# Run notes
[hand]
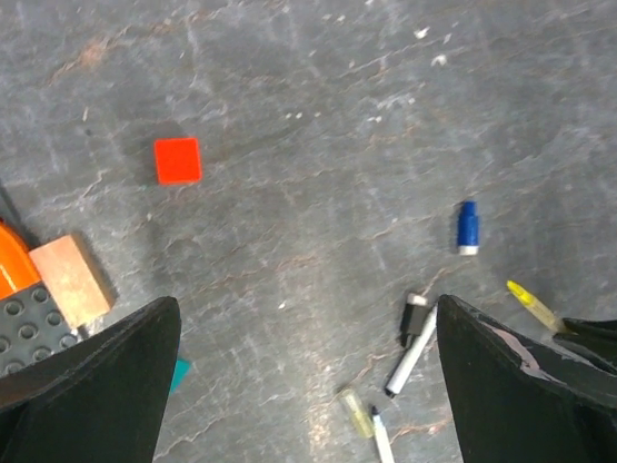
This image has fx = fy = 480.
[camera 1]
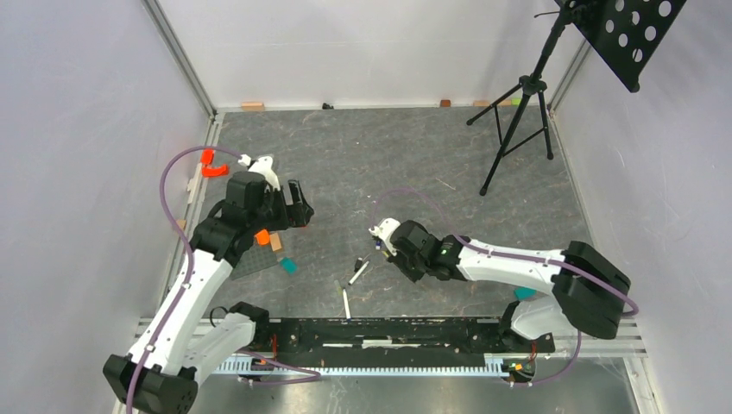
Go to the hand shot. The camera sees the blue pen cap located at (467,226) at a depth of 36.8 centimeters.
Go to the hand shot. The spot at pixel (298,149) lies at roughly 33.6 centimeters from the camera.
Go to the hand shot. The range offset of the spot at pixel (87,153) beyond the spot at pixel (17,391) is 21.6 centimeters.
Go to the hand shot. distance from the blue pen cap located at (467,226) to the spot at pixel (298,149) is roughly 14.3 centimeters
